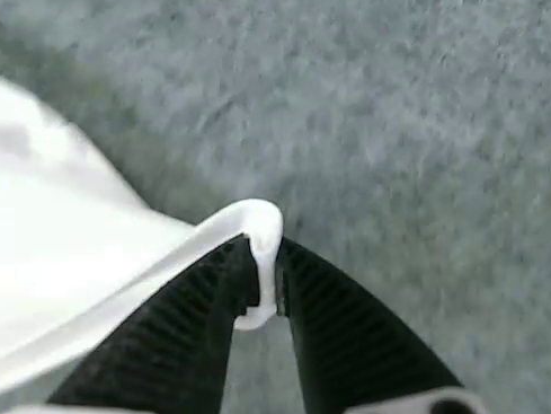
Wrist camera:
Question: What's the camera's distance to point (62, 42)?
Answer: approx. 4.8 inches

Question: In the actual world, point (195, 236) is how far from point (109, 102)?
Answer: approx. 1.5 inches

Question: How far back from the lens is point (109, 102)?
Answer: approx. 5.0 inches

Question: Estimate, in the real 3D scene, the distance from point (425, 241) to point (405, 85).
Answer: approx. 1.8 inches

